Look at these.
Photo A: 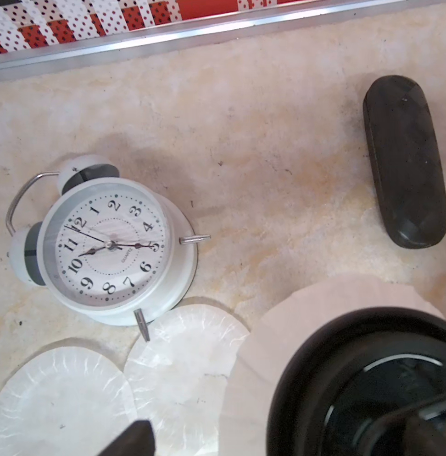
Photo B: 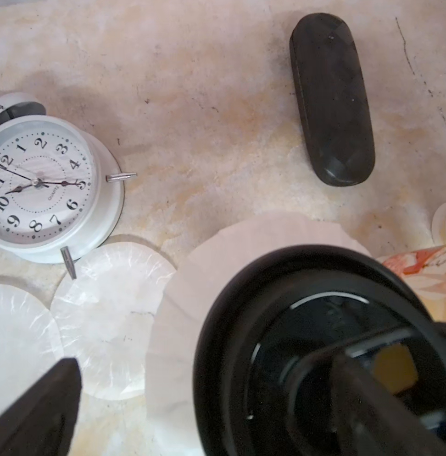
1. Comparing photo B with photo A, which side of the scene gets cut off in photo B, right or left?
left
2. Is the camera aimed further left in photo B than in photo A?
no
